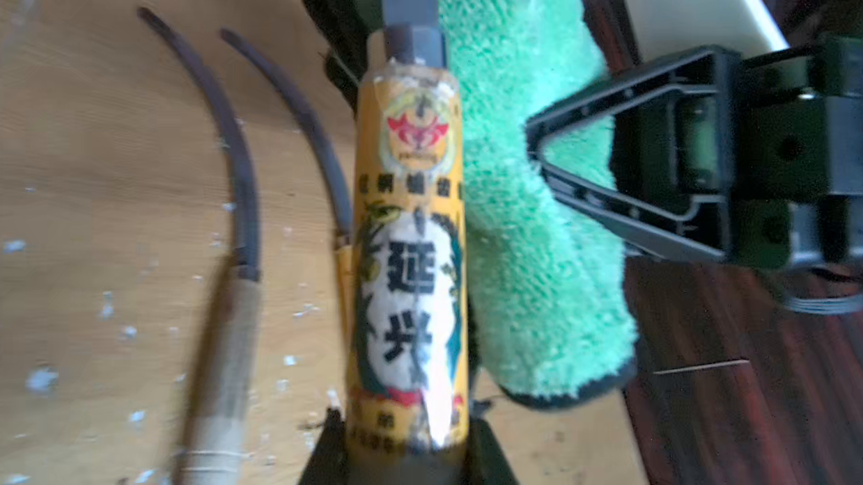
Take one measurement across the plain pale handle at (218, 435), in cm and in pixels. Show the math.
Physical size ≈ 2.4 cm
Edge pixels: (190, 431), (242, 440)
Size in pixels = √((242 − 190)² + (440 − 431)²) = 53 px
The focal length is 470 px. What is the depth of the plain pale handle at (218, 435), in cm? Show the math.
Depth = focal length × physical size / size in pixels = 470 × 2.4 / 53 = 21.3 cm
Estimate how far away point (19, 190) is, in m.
0.20
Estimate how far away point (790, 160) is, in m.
0.14
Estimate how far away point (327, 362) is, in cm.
29.4
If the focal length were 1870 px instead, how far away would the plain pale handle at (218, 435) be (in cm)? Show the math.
Depth = focal length × physical size / size in pixels = 1870 × 2.4 / 53 = 84.7 cm
